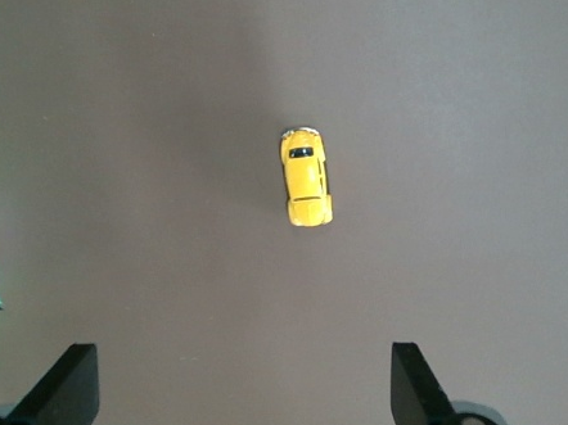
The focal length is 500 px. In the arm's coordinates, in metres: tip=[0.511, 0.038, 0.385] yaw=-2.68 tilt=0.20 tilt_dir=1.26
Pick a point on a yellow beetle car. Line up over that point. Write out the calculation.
Yellow beetle car: at (301, 147)
Going straight down, the gripper lands at: (316, 141)
Error right in the picture ≈ -0.016 m
Error up in the picture ≈ -0.005 m
Picture right, in the arm's axes = (cos(yaw), sin(yaw)) = (cos(-2.68), sin(-2.68)) = (-0.895, -0.445)
Picture up, in the arm's axes = (-sin(yaw), cos(yaw)) = (0.445, -0.895)
Move = error right × picture right + error up × picture up = -0.016 × (-0.895, -0.445) + (-0.005) × (0.445, -0.895) = (0.012, 0.012) m
Target = tip + move = (0.511, 0.038) + (0.012, 0.012) = (0.523, 0.050) m
Length of the move = √(0.012² + 0.012²) = 0.017 m
Lined up to begin with (within 0.02 m)? 0.017 < 0.02, so yes
